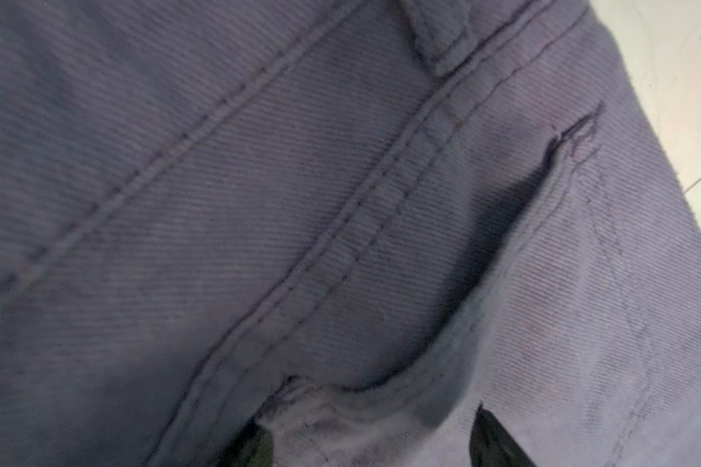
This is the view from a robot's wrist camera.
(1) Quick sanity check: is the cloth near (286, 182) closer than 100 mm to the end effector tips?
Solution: Yes
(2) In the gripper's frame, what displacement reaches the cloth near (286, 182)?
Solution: 21 mm to the left, 58 mm up, 12 mm forward
